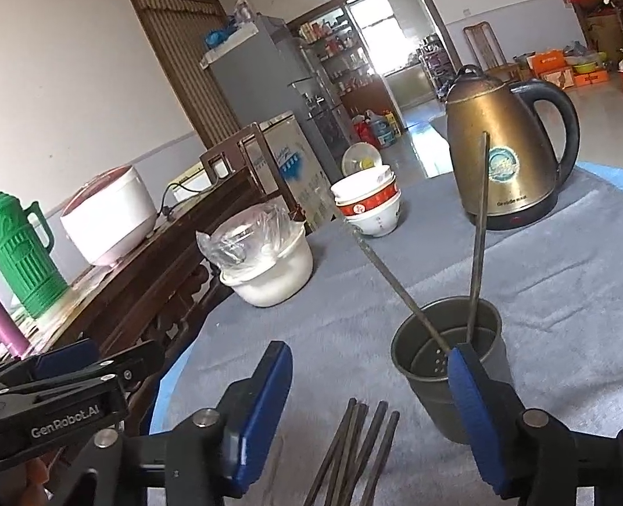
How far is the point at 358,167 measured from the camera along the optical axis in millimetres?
2662

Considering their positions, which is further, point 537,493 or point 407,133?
point 407,133

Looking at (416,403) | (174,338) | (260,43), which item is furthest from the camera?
(260,43)

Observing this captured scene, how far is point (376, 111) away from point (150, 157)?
309.7cm

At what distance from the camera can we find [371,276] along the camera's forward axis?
1.806ft

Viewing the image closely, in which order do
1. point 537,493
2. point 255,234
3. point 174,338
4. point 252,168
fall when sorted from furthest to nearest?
point 252,168 → point 174,338 → point 255,234 → point 537,493

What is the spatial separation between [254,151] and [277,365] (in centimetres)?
171.7

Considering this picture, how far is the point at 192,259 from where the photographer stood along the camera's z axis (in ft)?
2.620

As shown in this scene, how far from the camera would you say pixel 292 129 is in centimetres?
258.0

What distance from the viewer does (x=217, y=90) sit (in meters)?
2.943

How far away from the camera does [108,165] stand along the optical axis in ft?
5.824

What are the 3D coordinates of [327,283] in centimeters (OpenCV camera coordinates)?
(2.7, 5.2, 60.5)

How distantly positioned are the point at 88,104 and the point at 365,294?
6.825ft

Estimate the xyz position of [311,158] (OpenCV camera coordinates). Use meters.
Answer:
(-0.013, -0.735, 2.726)

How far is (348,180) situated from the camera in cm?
66.1

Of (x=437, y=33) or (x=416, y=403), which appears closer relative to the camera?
(x=416, y=403)

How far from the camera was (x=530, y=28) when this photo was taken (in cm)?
319.2

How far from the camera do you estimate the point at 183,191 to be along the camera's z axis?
1.934 metres

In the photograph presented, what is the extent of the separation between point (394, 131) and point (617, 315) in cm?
430.0

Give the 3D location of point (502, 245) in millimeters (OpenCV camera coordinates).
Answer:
(258, -11, 436)

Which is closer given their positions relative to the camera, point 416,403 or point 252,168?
point 416,403

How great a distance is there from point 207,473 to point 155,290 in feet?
2.249

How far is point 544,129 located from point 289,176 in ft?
6.392
